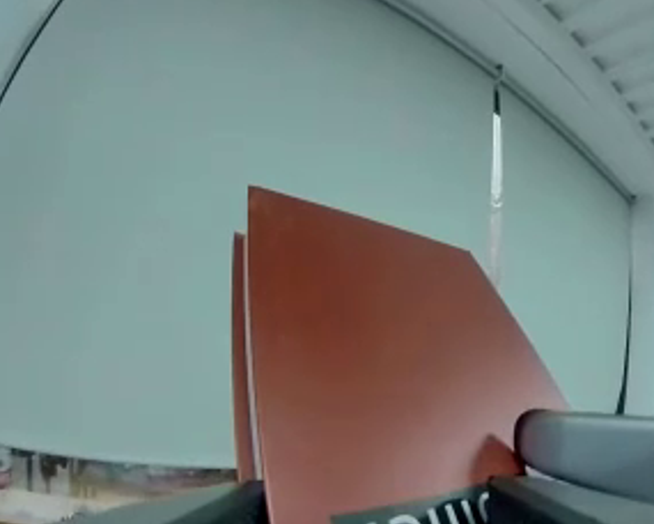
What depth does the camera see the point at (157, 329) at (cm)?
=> 81.2
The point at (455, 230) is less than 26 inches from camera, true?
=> no
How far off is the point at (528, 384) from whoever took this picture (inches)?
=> 4.8
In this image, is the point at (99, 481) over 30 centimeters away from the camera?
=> yes
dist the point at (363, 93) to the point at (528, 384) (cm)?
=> 124.2
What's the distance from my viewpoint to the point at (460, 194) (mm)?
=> 1296
